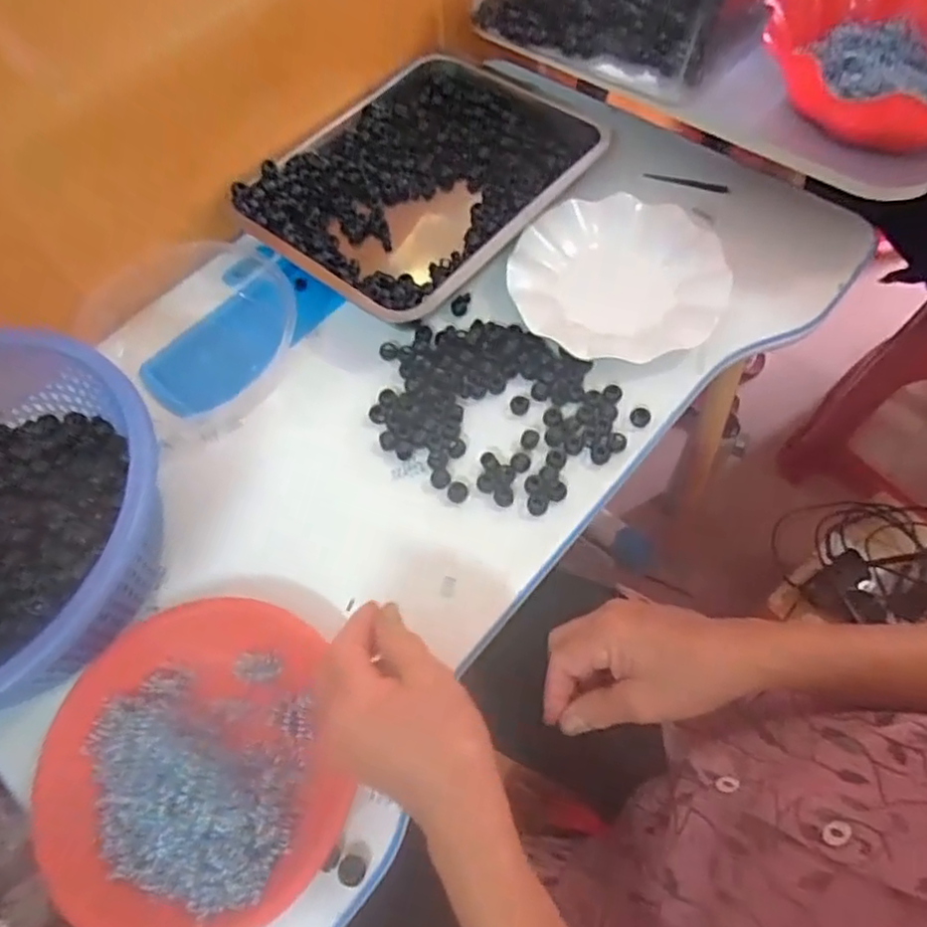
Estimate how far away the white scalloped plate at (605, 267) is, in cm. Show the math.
Endpoints: (506, 277), (732, 277)
Physical size ≈ 19.8 cm
Size in pixels = 732 − 506 = 226 px
Focal length ≈ 660 px
Depth = focal length × physical size ÷ size in pixels = 660 × 19.8 ÷ 226 = 57.8 cm
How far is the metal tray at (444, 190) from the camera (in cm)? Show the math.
Endpoints: (232, 205), (607, 136)
Physical size ≈ 36.3 cm
Size in pixels = √((607 − 232)² + (205 − 136)²) = 381 px
Depth = focal length × physical size ÷ size in pixels = 660 × 36.3 ÷ 381 = 62.9 cm
